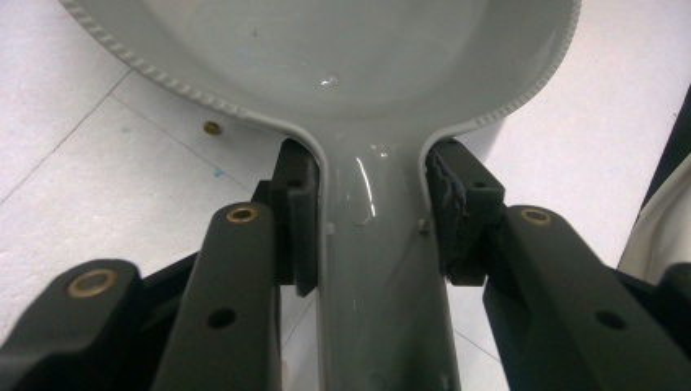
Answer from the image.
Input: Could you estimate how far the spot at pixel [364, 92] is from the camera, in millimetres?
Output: The spot at pixel [364, 92] sits about 125 millimetres away.
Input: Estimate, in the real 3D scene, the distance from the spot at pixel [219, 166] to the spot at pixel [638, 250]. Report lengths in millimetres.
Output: approx 301 millimetres
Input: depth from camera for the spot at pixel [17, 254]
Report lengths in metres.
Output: Maybe 0.100 metres.
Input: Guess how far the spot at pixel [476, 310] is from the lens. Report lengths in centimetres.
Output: 13.3 centimetres or so.
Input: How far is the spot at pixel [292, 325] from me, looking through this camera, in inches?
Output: It's 4.6 inches away.
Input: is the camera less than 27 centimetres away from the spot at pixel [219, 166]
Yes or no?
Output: Yes.
